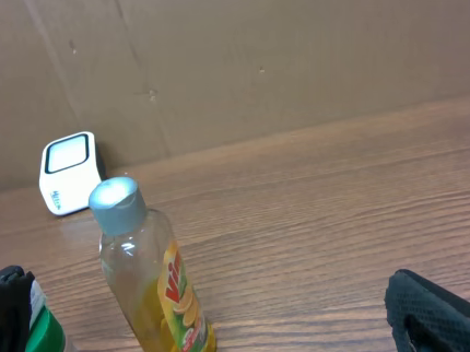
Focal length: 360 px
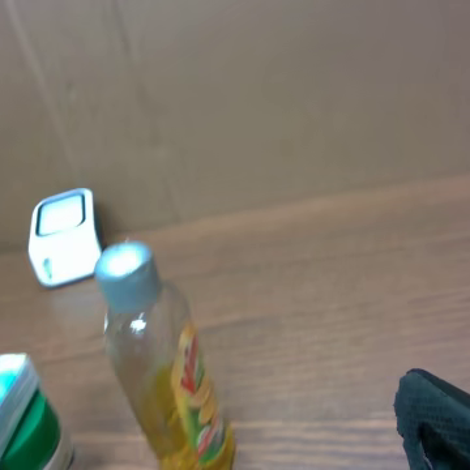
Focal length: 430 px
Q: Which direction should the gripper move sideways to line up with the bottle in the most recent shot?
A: left
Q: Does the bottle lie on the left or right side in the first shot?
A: left
